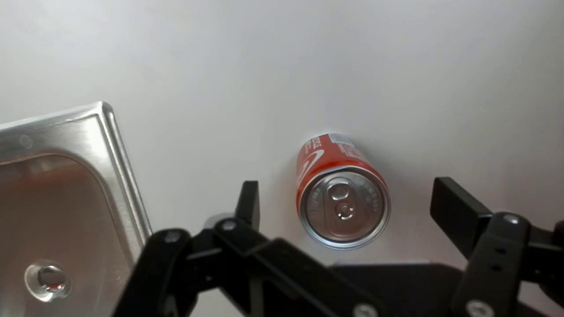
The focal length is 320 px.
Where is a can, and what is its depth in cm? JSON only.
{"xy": [343, 195], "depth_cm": 19.2}
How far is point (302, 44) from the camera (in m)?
0.272
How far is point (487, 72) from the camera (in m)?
0.272
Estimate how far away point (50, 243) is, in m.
0.322
